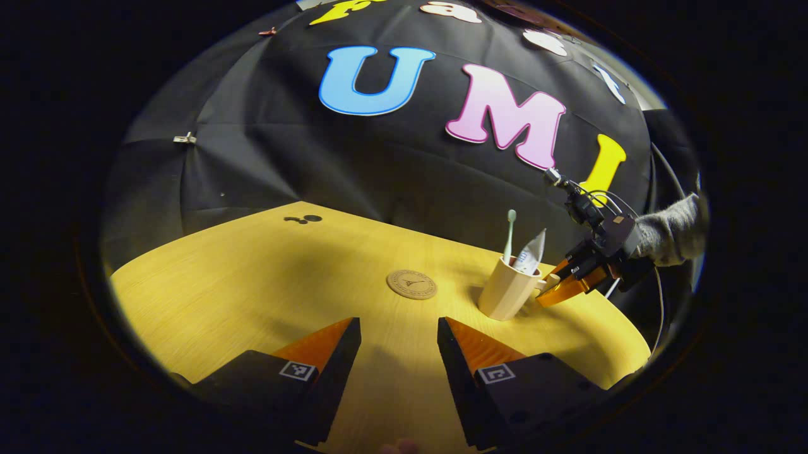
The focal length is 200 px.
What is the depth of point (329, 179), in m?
0.606
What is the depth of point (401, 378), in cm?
15.0
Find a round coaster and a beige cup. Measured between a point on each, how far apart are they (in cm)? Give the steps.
Round coaster: at (411, 284), depth ≈ 33.7 cm
Beige cup: at (512, 284), depth ≈ 27.0 cm
Gap across the image ≈ 15.5 cm
Depth gap = 33.7 - 27.0 = 6.7 cm
Straight-line distance = √(gap across the image² + depth gap²) = √(15.5² + 6.7²) = 16.9 cm
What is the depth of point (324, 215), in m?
0.586
